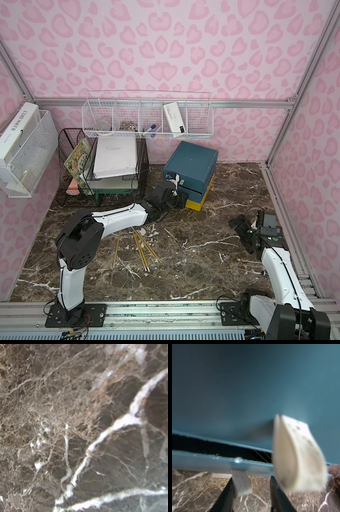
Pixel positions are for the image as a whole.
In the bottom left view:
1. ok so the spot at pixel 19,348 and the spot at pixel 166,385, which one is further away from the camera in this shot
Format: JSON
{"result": "spot at pixel 19,348"}
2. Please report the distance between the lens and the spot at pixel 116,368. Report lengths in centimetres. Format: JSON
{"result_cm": 15.6}
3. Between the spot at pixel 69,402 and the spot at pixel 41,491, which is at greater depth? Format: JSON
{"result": "spot at pixel 41,491"}
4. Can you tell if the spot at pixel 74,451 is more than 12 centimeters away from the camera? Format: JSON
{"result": true}
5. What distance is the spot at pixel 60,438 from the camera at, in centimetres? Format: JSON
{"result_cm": 18.7}
